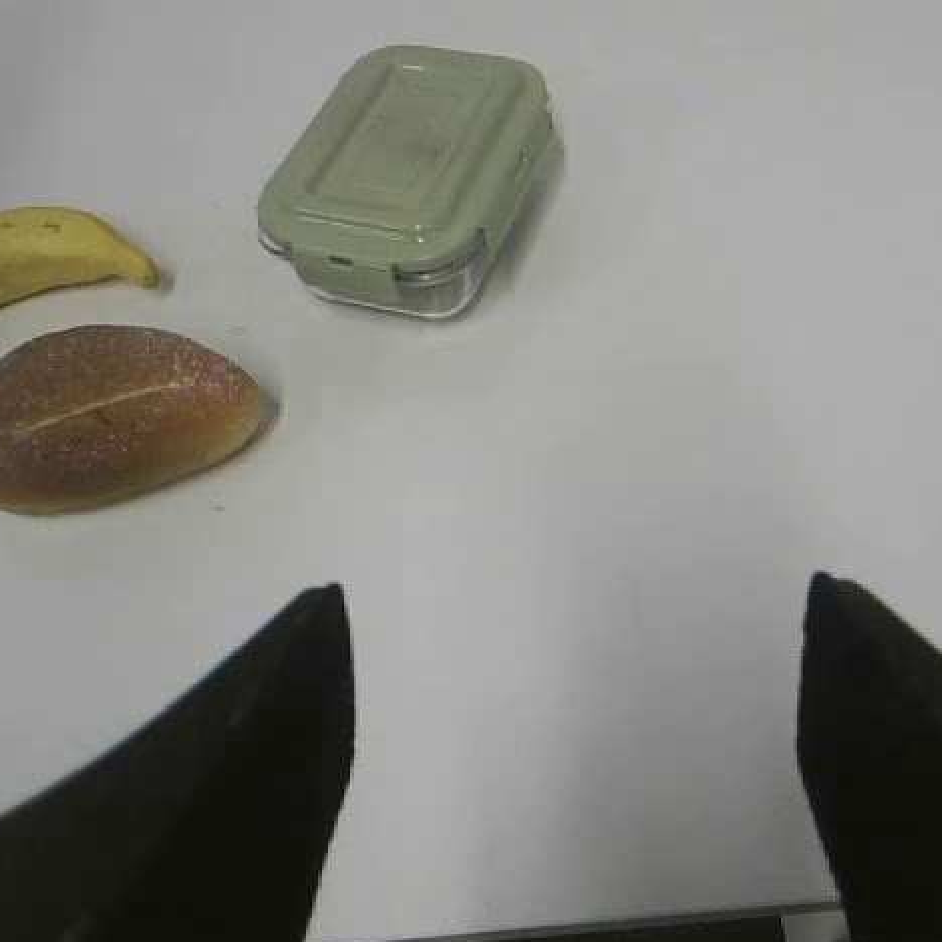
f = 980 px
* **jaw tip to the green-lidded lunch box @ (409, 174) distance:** 34.3 cm
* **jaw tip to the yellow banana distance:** 42.9 cm
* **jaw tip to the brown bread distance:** 30.7 cm
